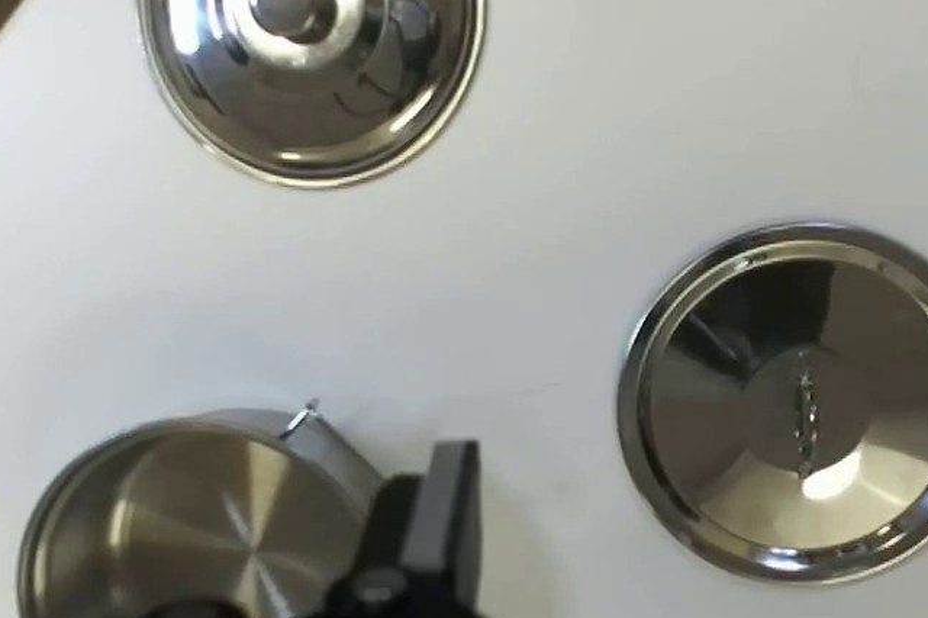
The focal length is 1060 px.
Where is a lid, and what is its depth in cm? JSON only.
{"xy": [806, 392], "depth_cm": 29.0}
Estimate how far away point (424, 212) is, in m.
0.292
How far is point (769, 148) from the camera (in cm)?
28.1
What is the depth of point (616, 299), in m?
0.291
